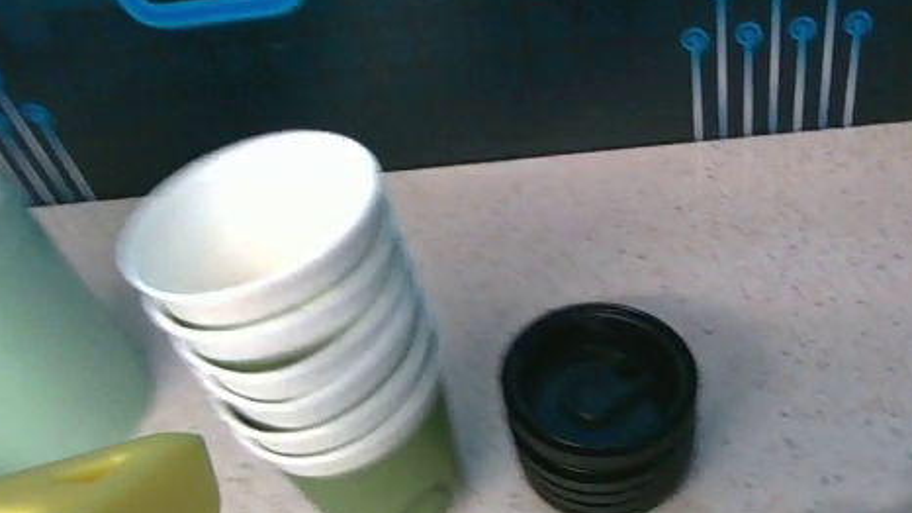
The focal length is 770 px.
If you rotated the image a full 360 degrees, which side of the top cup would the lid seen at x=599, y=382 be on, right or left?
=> right
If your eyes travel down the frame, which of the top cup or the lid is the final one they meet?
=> the lid
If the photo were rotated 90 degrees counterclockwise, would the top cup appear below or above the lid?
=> below
